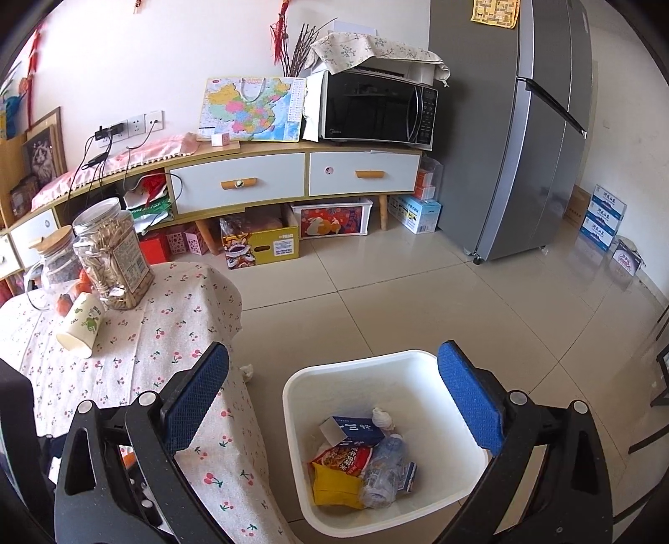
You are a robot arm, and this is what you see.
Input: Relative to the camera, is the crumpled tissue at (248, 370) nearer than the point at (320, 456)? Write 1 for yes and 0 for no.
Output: 0
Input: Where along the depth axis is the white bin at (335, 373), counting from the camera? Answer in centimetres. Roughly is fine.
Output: about 32 centimetres
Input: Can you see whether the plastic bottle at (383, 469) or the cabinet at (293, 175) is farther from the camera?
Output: the cabinet
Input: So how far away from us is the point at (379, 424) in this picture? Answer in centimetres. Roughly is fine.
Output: about 43 centimetres
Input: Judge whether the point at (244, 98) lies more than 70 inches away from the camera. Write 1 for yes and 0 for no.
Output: 0
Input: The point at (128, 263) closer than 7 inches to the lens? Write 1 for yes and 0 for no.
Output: 0
